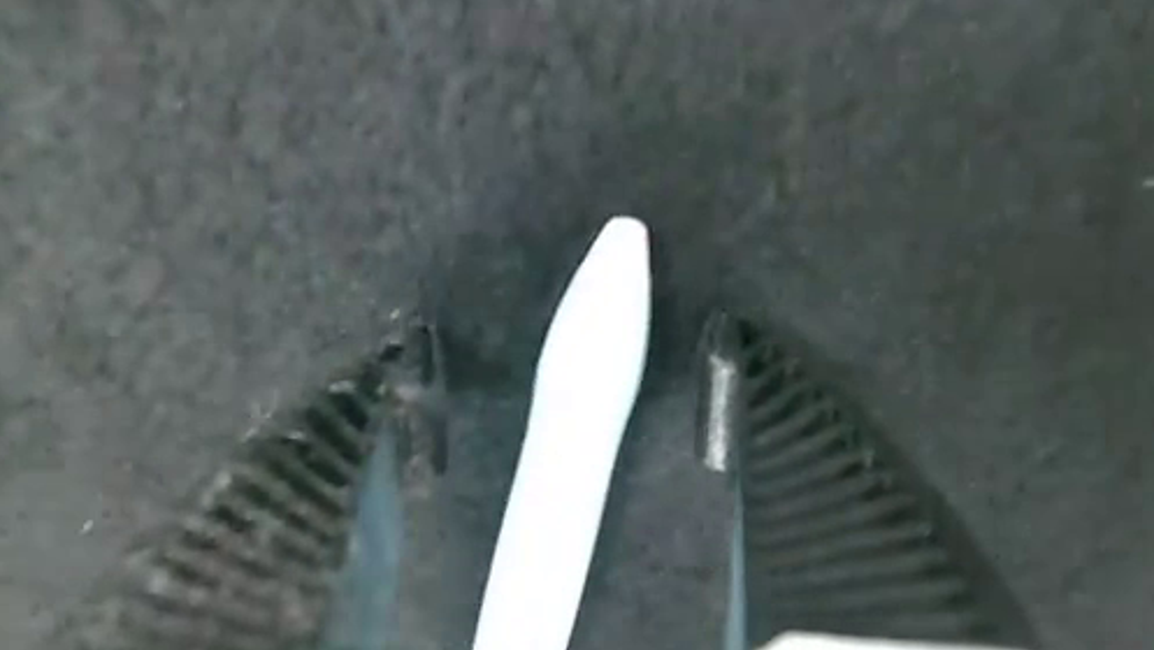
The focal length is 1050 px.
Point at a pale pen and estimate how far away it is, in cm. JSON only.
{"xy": [549, 535], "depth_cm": 12.7}
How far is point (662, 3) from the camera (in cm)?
10.6
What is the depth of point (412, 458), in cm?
11.9
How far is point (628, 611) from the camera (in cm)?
13.8
